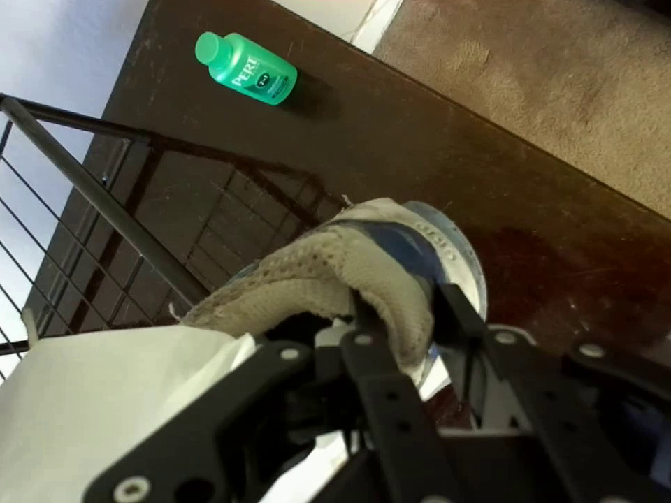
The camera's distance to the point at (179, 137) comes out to 527 millimeters.
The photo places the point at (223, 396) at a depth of 103 millimeters.
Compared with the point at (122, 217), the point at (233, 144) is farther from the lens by 146 millimeters.
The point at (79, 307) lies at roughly 599 millimeters from the camera.
